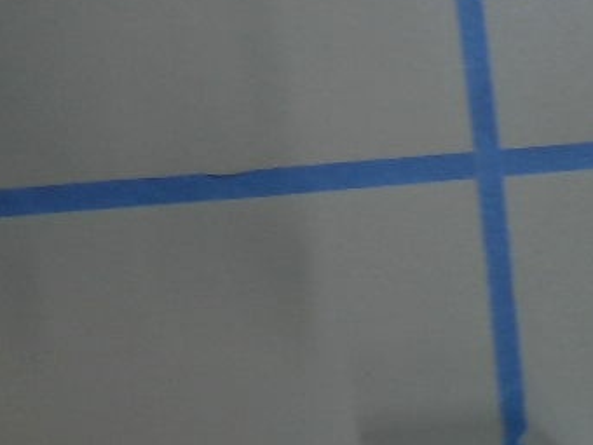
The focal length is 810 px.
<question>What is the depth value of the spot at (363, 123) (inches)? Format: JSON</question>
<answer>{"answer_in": 11.8}</answer>
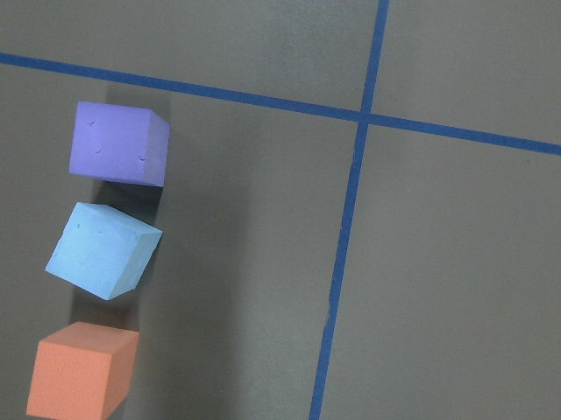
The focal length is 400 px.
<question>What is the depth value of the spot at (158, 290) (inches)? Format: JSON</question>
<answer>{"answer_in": 15.3}</answer>
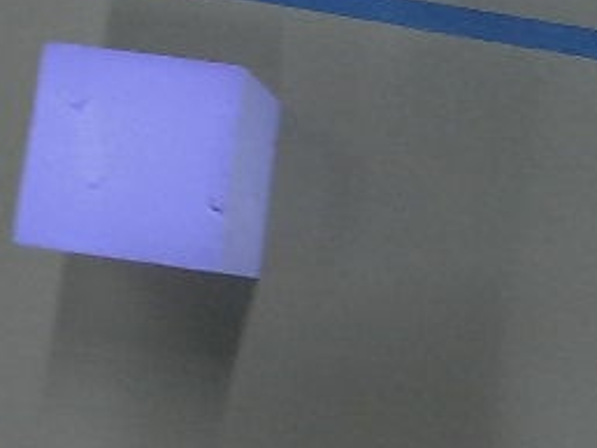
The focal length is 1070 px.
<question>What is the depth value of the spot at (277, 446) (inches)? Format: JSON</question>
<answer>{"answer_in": 14.3}</answer>
